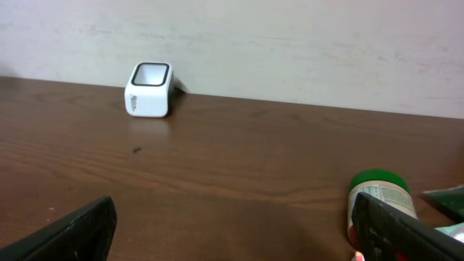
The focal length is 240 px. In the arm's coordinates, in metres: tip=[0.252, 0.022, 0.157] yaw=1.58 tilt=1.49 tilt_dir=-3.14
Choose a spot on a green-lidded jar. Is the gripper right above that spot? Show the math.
Green-lidded jar: at (378, 182)
Spot straight below the gripper: below the picture
Error right in the picture ≈ 0.173 m
Error up in the picture ≈ 0.141 m
Picture right, in the arm's axes = (cos(yaw), sin(yaw)) = (cos(1.58), sin(1.58)) = (-0.009, 1.000)
Picture up, in the arm's axes = (-sin(yaw), cos(yaw)) = (-1.000, -0.009)
Move = error right × picture right + error up × picture up = 0.173 × (-0.009, 1.000) + 0.141 × (-1.000, -0.009) = (-0.143, 0.172) m
Target = tip + move = (0.252, 0.022) + (-0.143, 0.172) = (0.109, 0.194) m
Length of the move = √((-0.143)² + 0.172²) = 0.224 m
Lined up (within 0.02 m)? 0.224 ≥ 0.02, so no
